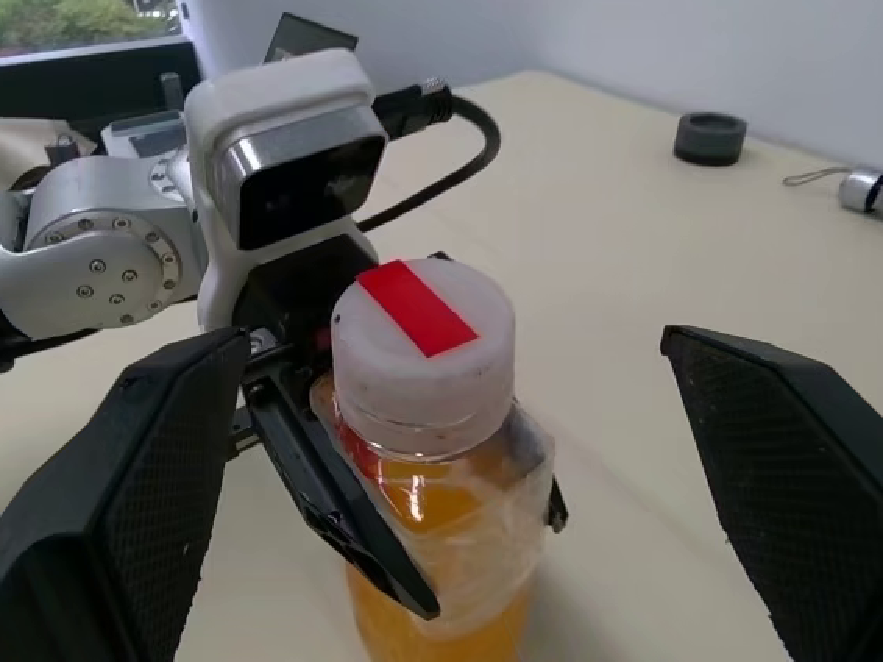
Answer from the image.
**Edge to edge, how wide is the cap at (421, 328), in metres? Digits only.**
0.038

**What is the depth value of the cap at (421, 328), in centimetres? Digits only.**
13.1

